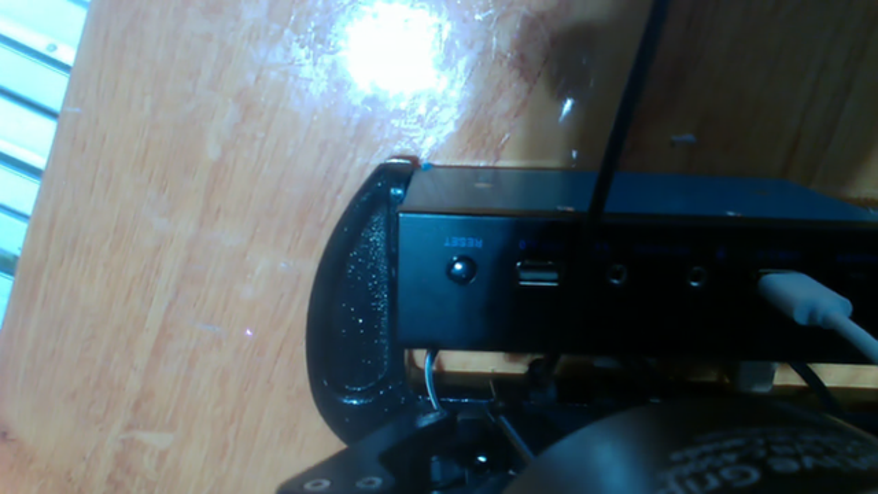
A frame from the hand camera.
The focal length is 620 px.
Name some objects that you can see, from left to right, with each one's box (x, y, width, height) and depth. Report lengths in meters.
black cable: [424, 349, 18, 63], 0.258 m
white USB cable: [757, 272, 121, 92], 0.158 m
black cable: [789, 362, 55, 55], 0.248 m

